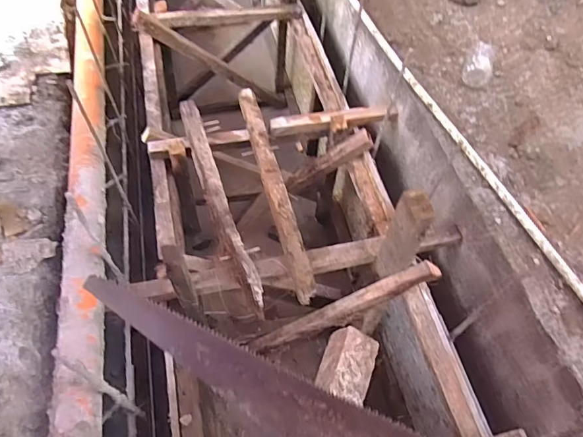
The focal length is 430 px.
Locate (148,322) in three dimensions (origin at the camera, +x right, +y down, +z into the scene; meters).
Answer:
(-0.115, 0.083, 0.343)

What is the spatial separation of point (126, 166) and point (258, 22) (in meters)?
0.80

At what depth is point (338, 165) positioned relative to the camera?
1317mm

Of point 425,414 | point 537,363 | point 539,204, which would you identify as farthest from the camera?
point 425,414

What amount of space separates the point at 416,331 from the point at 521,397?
0.862ft

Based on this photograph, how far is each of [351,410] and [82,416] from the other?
59.6 cm

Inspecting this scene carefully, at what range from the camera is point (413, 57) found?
4.262ft

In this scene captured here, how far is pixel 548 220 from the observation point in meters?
1.02

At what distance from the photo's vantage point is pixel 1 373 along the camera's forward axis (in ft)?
2.78

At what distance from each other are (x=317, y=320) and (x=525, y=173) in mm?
636

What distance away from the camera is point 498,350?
1.02 meters

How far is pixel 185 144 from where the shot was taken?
121.0 cm

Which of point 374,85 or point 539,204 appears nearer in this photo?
point 539,204

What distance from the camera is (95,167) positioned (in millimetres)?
1104

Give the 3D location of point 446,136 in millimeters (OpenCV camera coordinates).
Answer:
(402, -214, 1147)

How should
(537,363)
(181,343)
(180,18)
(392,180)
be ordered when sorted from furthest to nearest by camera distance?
(180,18) → (392,180) → (537,363) → (181,343)

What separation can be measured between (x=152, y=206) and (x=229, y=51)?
3.132 feet

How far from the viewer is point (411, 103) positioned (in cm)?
124.2

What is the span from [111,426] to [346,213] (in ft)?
3.22

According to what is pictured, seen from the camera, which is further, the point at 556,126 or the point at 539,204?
the point at 556,126

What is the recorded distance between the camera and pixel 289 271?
100.4 cm

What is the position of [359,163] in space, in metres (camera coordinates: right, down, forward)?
(0.201, -0.163, 1.293)

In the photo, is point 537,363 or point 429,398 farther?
point 429,398
